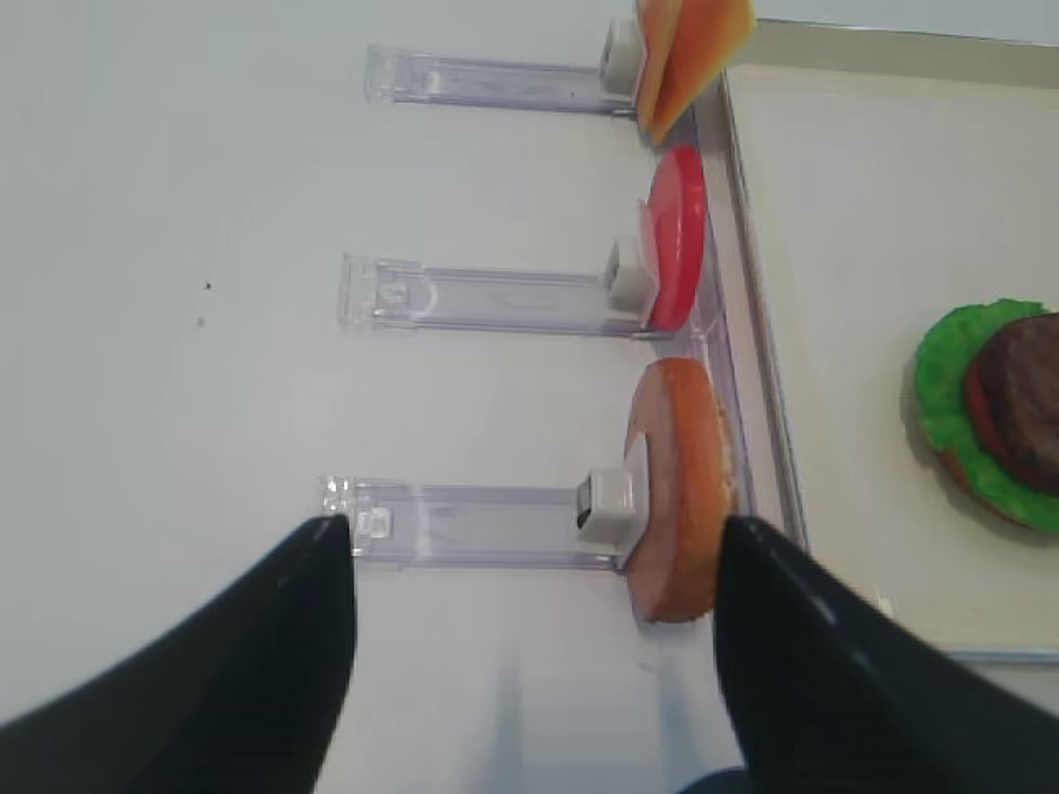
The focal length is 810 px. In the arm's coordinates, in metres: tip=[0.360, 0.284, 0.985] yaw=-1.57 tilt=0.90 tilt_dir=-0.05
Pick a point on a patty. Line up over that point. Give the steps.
Patty: at (1013, 376)
Where the gripper would land: (497, 720)
Error right in the picture ≈ 0.218 m
Error up in the picture ≈ 0.133 m
Picture right, in the arm's axes = (cos(yaw), sin(yaw)) = (cos(-1.57), sin(-1.57)) = (0.001, -1.000)
Picture up, in the arm's axes = (-sin(yaw), cos(yaw)) = (1.000, 0.001)
Move = error right × picture right + error up × picture up = 0.218 × (0.001, -1.000) + 0.133 × (1.000, 0.001) = (0.133, -0.218) m
New position = tip + move = (0.360, 0.284) + (0.133, -0.218) = (0.493, 0.066) m
Distance to move = √(0.133² + (-0.218)²) = 0.255 m
Lined up already (within 0.02 m)? 0.255 ≥ 0.02, so no
